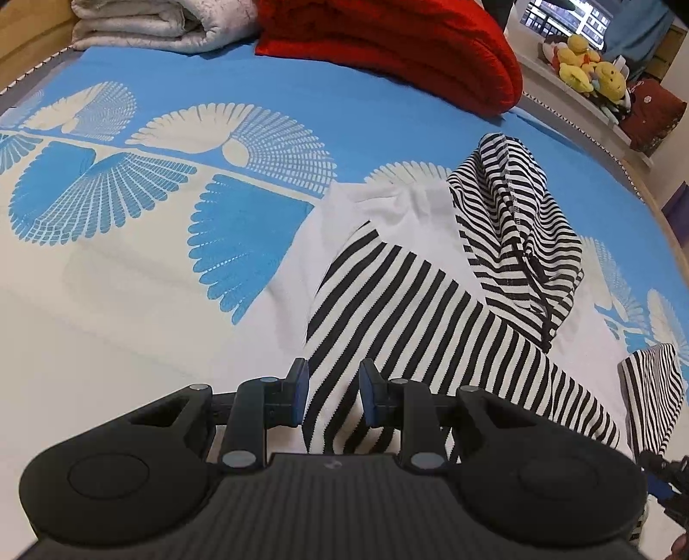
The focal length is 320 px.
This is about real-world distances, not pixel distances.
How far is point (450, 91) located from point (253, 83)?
402mm

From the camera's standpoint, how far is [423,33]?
439mm

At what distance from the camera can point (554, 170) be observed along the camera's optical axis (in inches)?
21.98

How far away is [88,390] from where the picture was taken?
0.585 feet

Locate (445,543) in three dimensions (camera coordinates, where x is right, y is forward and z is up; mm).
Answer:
(17, 38, -41)

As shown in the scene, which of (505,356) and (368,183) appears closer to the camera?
(505,356)

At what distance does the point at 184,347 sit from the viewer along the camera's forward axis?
21.7 cm

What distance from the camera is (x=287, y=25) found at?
469mm

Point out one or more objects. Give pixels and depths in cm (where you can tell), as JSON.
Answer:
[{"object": "bedspread", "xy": [130, 302], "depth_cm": 22.2}, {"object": "striped sleeve", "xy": [431, 327], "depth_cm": 26.9}, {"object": "white quilt", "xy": [159, 26]}, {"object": "red folded blanket", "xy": [386, 47], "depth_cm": 49.2}, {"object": "striped hood", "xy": [512, 232], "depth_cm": 34.1}]

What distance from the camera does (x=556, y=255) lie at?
355 millimetres

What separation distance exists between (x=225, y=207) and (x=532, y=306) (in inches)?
13.55

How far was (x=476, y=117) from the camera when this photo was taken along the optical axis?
57.8 cm

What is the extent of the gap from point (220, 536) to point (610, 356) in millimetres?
472

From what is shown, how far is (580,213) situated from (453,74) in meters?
0.379

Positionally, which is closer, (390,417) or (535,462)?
(535,462)

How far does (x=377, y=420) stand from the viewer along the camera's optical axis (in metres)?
0.102

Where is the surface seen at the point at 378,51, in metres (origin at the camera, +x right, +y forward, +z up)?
(0.079, 0.505, 0.476)

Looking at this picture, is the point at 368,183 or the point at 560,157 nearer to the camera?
the point at 368,183
